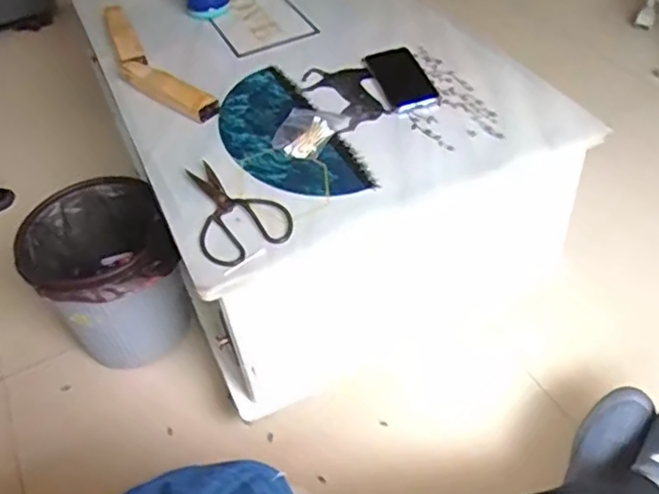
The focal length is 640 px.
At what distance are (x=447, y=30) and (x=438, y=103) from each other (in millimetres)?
208

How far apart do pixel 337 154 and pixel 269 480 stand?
1.745ft

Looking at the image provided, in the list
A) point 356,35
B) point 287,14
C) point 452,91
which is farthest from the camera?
point 287,14

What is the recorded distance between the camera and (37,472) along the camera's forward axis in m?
1.09

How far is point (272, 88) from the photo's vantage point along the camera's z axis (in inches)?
41.11

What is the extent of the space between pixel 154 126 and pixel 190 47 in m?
0.28

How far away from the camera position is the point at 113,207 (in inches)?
45.38

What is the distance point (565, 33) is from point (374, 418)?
4.243ft

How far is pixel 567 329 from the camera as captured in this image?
1.08m

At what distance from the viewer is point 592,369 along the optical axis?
104.7 centimetres

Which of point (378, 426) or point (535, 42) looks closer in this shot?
point (378, 426)

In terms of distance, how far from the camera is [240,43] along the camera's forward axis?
1.16 m

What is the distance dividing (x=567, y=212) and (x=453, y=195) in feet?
0.79

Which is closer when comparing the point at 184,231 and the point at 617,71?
the point at 184,231

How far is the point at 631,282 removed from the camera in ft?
3.95

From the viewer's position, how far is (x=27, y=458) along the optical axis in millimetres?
1093

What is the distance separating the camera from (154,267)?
1.02 m

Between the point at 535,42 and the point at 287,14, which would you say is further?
the point at 535,42

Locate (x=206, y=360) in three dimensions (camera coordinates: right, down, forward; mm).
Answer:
(-217, 199, 1133)

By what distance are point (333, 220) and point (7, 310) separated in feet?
2.46

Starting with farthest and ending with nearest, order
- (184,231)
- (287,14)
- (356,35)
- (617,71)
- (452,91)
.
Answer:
1. (617,71)
2. (287,14)
3. (356,35)
4. (452,91)
5. (184,231)

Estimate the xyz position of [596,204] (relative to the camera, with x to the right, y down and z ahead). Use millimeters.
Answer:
(547, -86, 1318)

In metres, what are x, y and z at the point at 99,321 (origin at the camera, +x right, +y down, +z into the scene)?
(-0.385, 0.124, 1.079)
